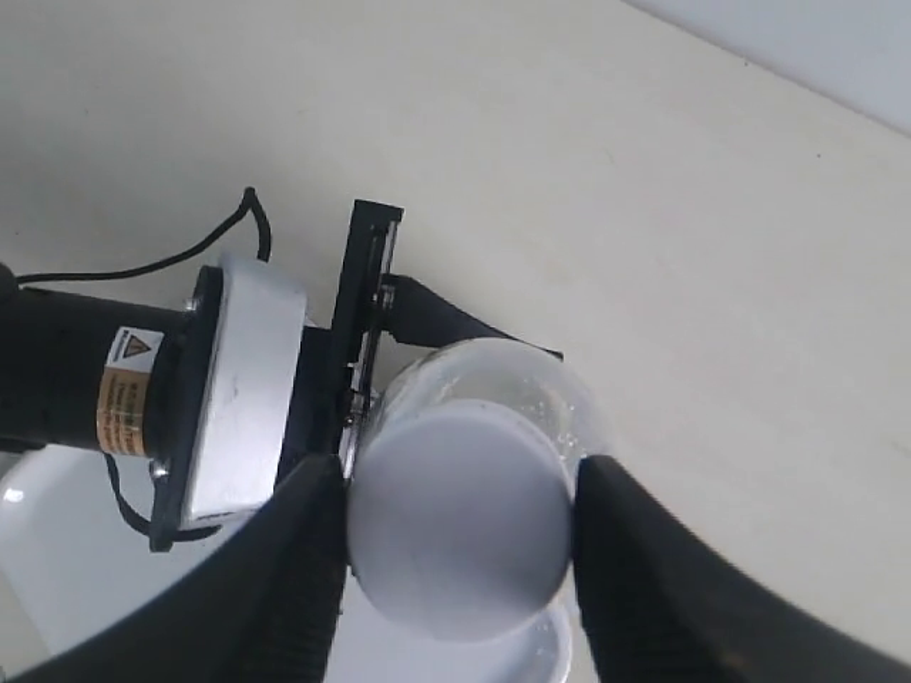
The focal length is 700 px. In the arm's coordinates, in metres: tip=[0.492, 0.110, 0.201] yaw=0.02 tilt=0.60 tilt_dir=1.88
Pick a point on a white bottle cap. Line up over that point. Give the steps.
White bottle cap: pixel (459, 517)
Going straight down, the gripper lands at: (536, 484)
Error right in the picture ≈ 0.003 m
Error up in the picture ≈ 0.001 m
Picture right, in the arm's axes = (cos(yaw), sin(yaw)) = (cos(0.02), sin(0.02)) = (1.000, 0.020)
Picture up, in the arm's axes = (-sin(yaw), cos(yaw)) = (-0.020, 1.000)
Move = error right × picture right + error up × picture up = 0.003 × (1.000, 0.020) + 0.001 × (-0.020, 1.000) = (0.003, 0.001) m
New position = tip + move = (0.492, 0.110) + (0.003, 0.001) = (0.495, 0.111) m
Distance to move = √(0.003² + 0.001²) = 0.003 m
Lined up before the move (within 0.02 m)? 0.003 < 0.02, so yes
